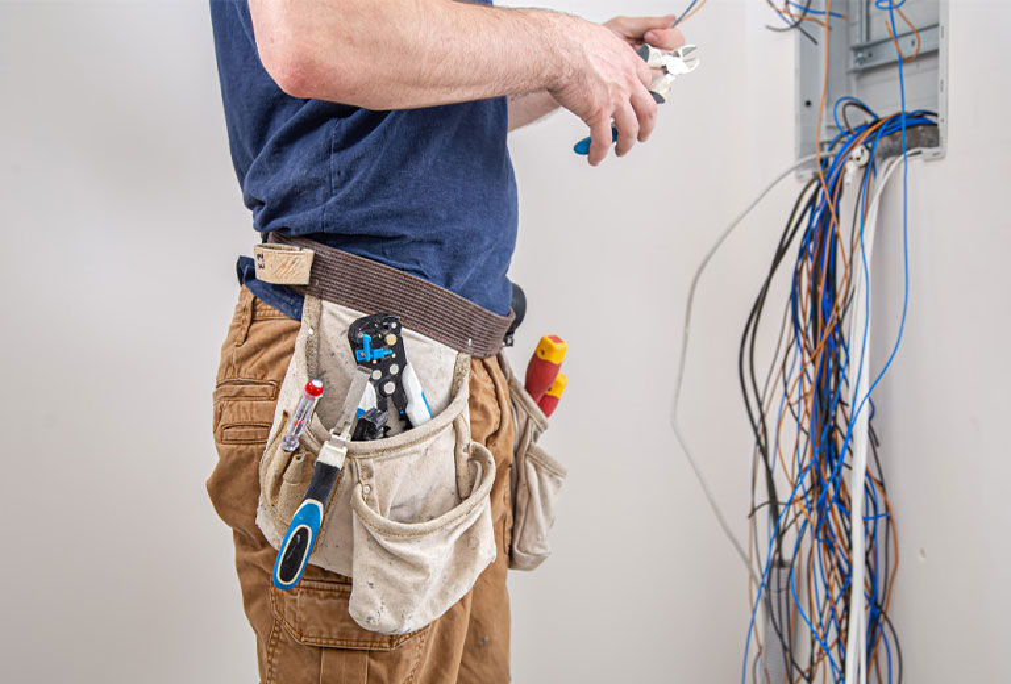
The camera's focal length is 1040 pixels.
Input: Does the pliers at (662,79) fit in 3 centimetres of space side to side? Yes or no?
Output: No.
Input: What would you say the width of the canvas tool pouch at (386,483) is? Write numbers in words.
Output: Twenty-four centimetres.
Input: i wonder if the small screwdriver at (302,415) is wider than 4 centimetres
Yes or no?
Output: No.
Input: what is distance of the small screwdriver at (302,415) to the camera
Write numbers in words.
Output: Ninety-eight centimetres.
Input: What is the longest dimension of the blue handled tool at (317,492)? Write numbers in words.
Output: Twenty-two centimetres.
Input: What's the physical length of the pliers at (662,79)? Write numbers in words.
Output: Eighteen centimetres.
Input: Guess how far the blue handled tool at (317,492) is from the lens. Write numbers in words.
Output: Ninety-seven centimetres.
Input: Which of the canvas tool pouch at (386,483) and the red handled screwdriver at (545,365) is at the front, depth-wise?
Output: The canvas tool pouch.
